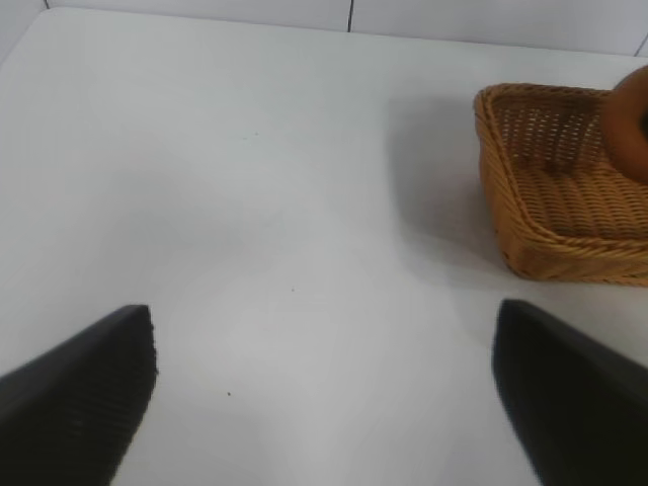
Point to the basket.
[567, 191]
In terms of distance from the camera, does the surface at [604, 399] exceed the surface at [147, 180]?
no
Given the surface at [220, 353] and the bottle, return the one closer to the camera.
not visible
